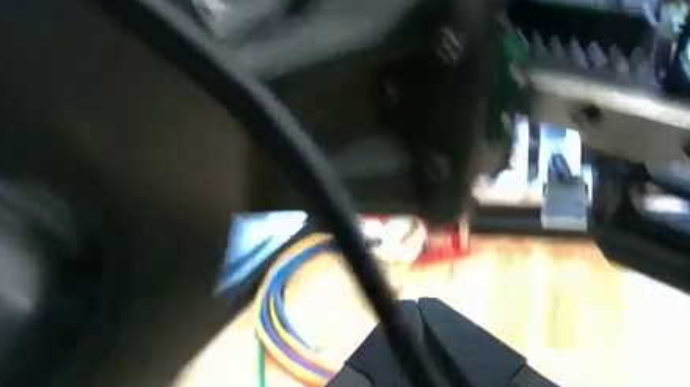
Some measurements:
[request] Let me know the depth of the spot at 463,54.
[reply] Approx. 94 millimetres.
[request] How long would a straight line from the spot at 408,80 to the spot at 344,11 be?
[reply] Approx. 18 millimetres.
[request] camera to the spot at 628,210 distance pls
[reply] Approx. 102 millimetres.
